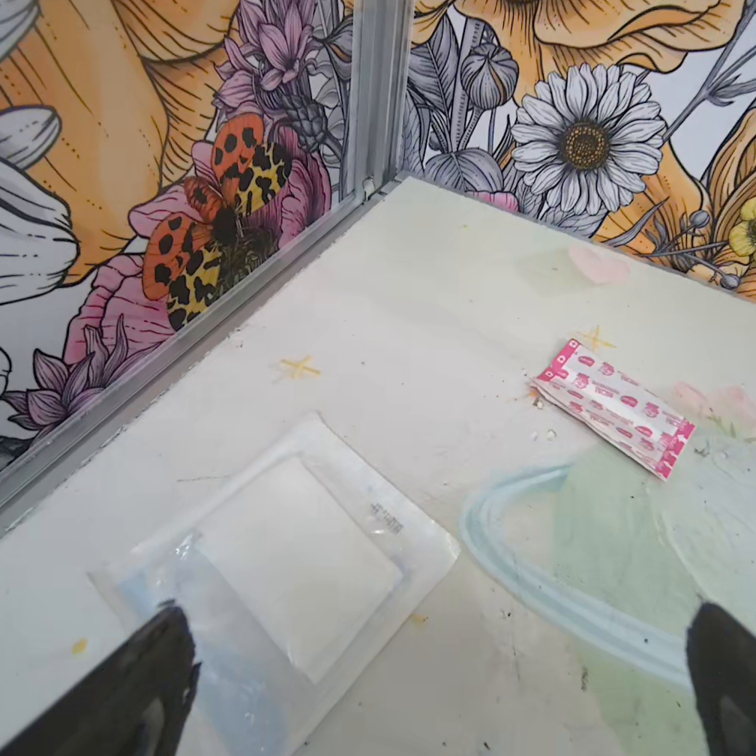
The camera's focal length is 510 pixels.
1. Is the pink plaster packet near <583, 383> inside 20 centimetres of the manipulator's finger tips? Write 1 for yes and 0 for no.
0
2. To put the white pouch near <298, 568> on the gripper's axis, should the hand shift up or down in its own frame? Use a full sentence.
To aim directly at the white pouch near <298, 568>, the end effector must shift, in its own frame, down.
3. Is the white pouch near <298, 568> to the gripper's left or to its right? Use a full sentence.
Compared with the jaws, the white pouch near <298, 568> is off to the left.
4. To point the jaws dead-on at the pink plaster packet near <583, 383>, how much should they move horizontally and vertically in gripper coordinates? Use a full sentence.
The in-plane displacement from the gripper axis to the pink plaster packet near <583, 383> amounts to 91 millimetres right and 70 millimetres down.
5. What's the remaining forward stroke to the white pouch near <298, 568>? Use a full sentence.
Along the tool axis, the white pouch near <298, 568> sits beyond the tool tip by 88 millimetres.
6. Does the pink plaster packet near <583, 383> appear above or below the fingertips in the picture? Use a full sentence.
In the picture, the pink plaster packet near <583, 383> is above the fingertips.
